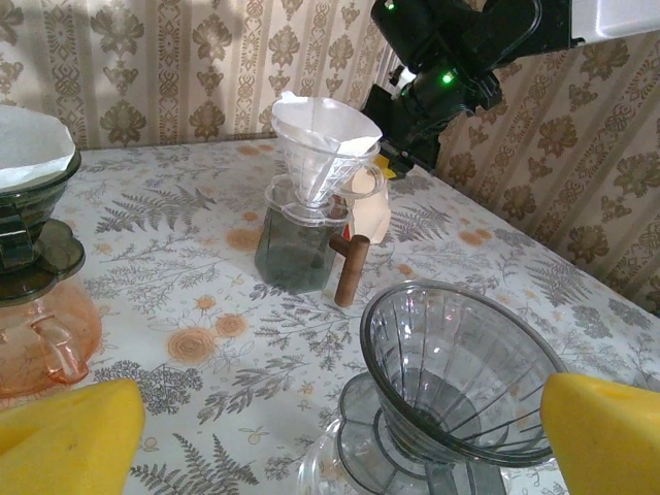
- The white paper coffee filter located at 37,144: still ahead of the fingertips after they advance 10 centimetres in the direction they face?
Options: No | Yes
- Yes
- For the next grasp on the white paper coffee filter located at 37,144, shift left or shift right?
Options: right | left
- left
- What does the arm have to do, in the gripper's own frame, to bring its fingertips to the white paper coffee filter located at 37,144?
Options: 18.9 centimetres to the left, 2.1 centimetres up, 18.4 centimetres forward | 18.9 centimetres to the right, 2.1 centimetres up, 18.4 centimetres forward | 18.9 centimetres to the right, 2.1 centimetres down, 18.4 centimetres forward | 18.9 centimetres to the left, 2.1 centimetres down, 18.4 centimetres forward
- 18.9 centimetres to the left, 2.1 centimetres up, 18.4 centimetres forward
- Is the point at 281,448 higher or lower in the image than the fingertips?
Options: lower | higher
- lower
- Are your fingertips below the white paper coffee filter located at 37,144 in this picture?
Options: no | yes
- yes
